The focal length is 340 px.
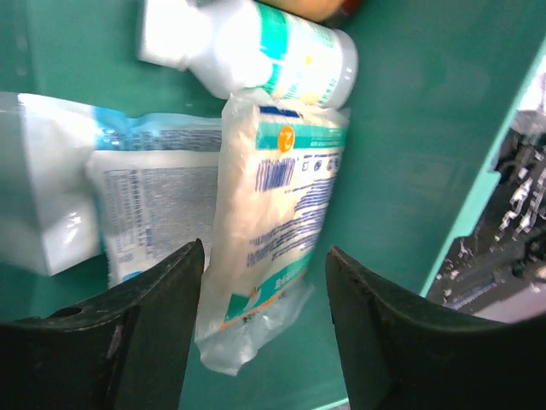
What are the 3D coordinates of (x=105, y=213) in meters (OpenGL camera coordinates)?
(-0.076, -0.003, -0.157)

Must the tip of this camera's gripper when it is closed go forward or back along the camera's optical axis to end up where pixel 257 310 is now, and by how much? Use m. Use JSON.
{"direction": "forward", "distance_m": 0.022}

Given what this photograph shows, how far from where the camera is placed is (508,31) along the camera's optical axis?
4.18 inches

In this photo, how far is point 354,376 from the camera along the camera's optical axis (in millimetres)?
99

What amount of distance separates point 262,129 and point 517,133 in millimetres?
316

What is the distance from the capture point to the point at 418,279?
14.0 centimetres

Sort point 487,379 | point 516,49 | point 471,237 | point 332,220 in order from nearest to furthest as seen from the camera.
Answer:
point 487,379 → point 516,49 → point 332,220 → point 471,237

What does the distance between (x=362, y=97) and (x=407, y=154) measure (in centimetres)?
4.1

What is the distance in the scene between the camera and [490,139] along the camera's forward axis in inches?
4.39

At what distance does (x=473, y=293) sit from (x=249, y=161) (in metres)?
0.461

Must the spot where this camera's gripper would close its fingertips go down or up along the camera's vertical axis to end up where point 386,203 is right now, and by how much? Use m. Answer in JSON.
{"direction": "up", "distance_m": 0.021}

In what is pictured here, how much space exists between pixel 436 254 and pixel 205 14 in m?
0.135

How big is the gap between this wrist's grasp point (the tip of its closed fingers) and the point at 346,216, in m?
0.055

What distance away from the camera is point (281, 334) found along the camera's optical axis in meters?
0.191

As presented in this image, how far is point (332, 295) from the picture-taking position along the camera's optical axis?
0.132 metres

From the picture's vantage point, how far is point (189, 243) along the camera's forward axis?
0.138 m

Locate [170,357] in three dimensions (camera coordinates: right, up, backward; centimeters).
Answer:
(-2.9, -4.6, -10.1)

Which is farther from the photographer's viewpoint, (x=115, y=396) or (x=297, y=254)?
(x=297, y=254)

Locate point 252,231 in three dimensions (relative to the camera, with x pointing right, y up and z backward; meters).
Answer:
(-0.006, -0.009, -0.132)

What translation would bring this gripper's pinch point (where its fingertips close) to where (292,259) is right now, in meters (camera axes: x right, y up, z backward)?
(0.015, -0.008, -0.024)

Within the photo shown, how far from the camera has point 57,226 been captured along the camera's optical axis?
0.529 feet

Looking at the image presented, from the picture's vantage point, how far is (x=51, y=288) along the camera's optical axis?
0.581ft

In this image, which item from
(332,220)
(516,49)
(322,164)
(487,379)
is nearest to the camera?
(487,379)

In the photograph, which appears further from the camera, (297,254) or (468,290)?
(468,290)

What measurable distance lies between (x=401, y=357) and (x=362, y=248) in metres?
0.107

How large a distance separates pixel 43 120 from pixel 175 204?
65 mm

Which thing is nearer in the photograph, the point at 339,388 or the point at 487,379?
the point at 487,379
